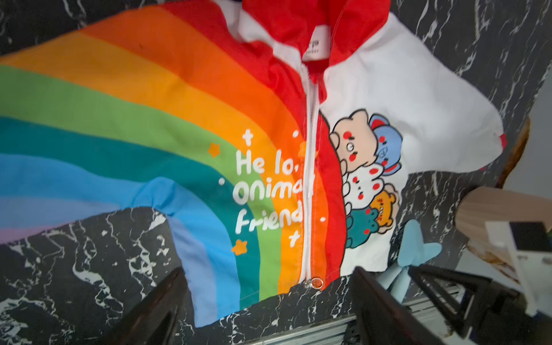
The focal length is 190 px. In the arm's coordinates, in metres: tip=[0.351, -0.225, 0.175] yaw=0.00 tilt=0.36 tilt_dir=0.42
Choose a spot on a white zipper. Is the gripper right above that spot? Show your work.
White zipper: at (310, 179)
Spot straight below the gripper: (229, 174)
Error right in the image ≈ 0.109 m
Error up in the image ≈ -0.019 m
Image right, in the arm's axes = (cos(yaw), sin(yaw)) = (cos(0.00), sin(0.00)) = (1.000, 0.000)
Image up, in the arm's axes = (-sin(yaw), cos(yaw)) = (0.000, 1.000)
Move = error right · image right + error up · image up = 0.109 · (1.000, 0.000) + (-0.019) · (0.000, 1.000) = (0.109, -0.019) m
New position = tip + move = (0.351, -0.225) + (0.109, -0.019) = (0.460, -0.244) m
Distance to move = √(0.109² + (-0.019)²) = 0.111 m
Lined up (within 0.02 m)? 0.111 ≥ 0.02, so no
